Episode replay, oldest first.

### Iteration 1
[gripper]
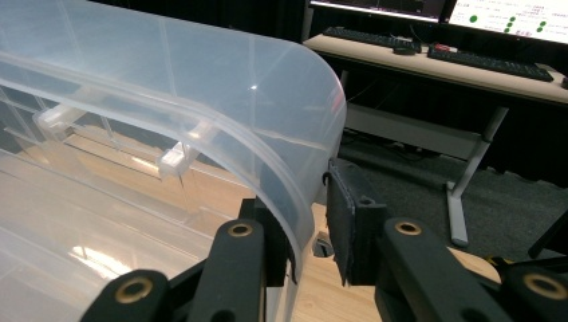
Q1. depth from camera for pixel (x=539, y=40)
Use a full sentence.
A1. Pixel (x=539, y=40) appears at a camera distance of 1.18m.


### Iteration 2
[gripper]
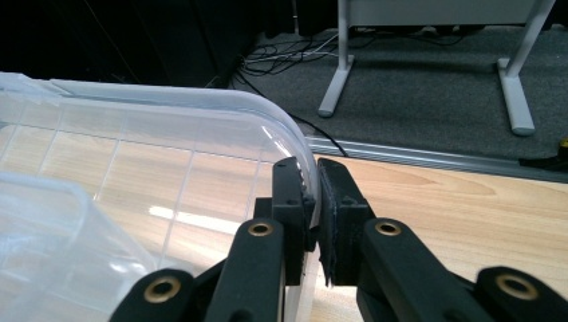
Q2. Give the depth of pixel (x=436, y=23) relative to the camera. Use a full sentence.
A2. The camera's distance to pixel (x=436, y=23) comes out to 1.27m.

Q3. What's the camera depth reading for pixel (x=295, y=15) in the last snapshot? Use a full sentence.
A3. The distance between the lens and pixel (x=295, y=15) in the last snapshot is 1.81m.


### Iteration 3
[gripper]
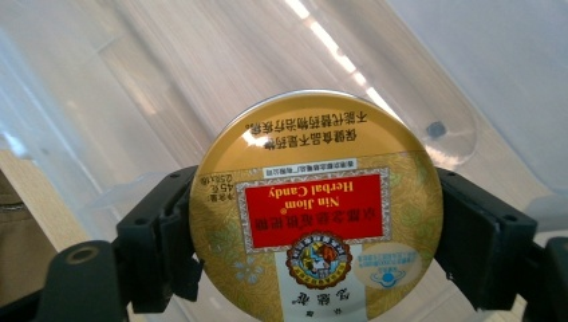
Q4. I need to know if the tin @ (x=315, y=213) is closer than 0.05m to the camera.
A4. No.

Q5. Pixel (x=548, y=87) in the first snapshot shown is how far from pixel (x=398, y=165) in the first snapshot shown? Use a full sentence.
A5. The segment joining pixel (x=398, y=165) in the first snapshot shown and pixel (x=548, y=87) in the first snapshot shown has a length of 0.93m.

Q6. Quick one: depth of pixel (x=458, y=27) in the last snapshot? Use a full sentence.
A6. The z-distance from the camera to pixel (x=458, y=27) in the last snapshot is 0.20m.

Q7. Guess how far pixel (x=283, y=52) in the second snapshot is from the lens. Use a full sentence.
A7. From the lens, pixel (x=283, y=52) in the second snapshot is about 1.78m away.

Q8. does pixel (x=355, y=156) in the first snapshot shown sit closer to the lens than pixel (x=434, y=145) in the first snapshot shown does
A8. No.

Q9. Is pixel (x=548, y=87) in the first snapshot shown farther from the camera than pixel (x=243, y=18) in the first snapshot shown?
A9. No.

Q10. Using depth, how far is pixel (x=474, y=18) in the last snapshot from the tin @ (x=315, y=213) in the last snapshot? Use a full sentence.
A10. Measured point to point, pixel (x=474, y=18) in the last snapshot and the tin @ (x=315, y=213) in the last snapshot are 0.20m apart.

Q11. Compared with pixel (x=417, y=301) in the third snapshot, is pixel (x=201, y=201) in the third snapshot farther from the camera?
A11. No.

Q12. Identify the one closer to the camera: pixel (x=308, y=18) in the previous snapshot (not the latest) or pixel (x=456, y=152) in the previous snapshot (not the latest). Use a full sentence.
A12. Weighing pixel (x=308, y=18) in the previous snapshot (not the latest) against pixel (x=456, y=152) in the previous snapshot (not the latest) for camera distance, the nearer is pixel (x=456, y=152) in the previous snapshot (not the latest).

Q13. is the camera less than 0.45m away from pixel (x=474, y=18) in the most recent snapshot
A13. Yes.

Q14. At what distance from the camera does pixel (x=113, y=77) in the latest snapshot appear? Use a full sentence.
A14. The range from the camera to pixel (x=113, y=77) in the latest snapshot is 0.20m.

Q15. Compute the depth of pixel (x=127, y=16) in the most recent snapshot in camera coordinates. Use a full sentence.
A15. The camera sees pixel (x=127, y=16) in the most recent snapshot at a depth of 0.20m.

